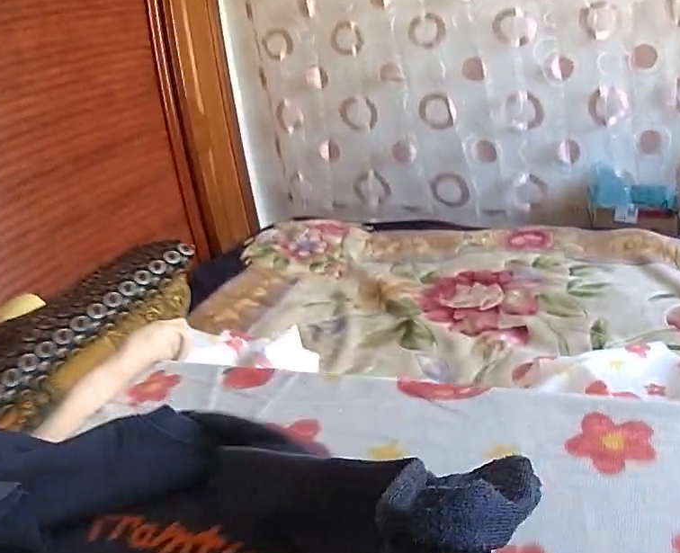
Can you tell me which is farther away, the spot at pixel x=496, y=6 or the spot at pixel x=581, y=280?
A: the spot at pixel x=581, y=280
B: the spot at pixel x=496, y=6
B
What's the spatial distance between the spot at pixel x=447, y=89 and the spot at pixel x=220, y=146?
A: 28.7 ft
B: 13.7 ft
C: 6.5 ft
D: 3.1 ft
D
Estimate the camera's range to the spot at pixel x=156, y=23.
A: 16.4 ft
B: 4.2 ft
C: 8.3 ft
B
What distance separates the spot at pixel x=127, y=8 from the camera?
A: 7.3 ft
B: 3.9 ft
B
